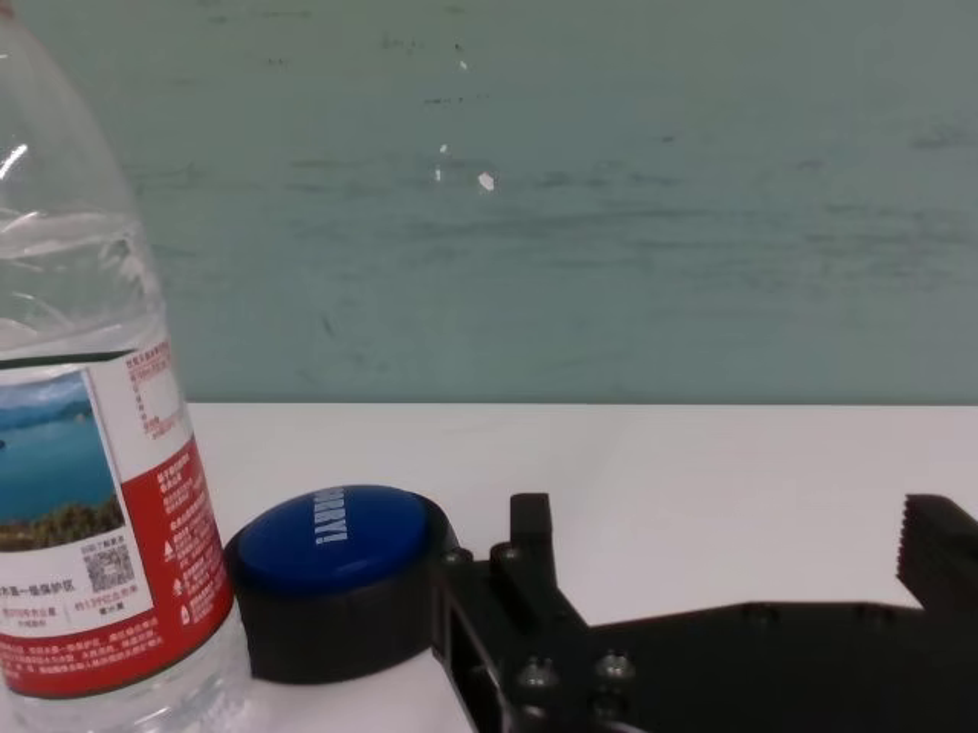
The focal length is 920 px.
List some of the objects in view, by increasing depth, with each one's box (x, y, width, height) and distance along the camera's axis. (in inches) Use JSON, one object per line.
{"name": "clear plastic water bottle", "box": [0, 0, 249, 733], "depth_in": 9.2}
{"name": "blue push button", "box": [237, 486, 191, 110], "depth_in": 11.8}

